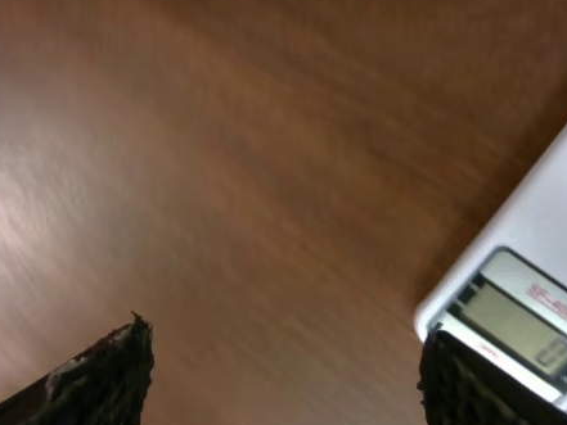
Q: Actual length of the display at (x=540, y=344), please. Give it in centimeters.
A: 5.0 cm
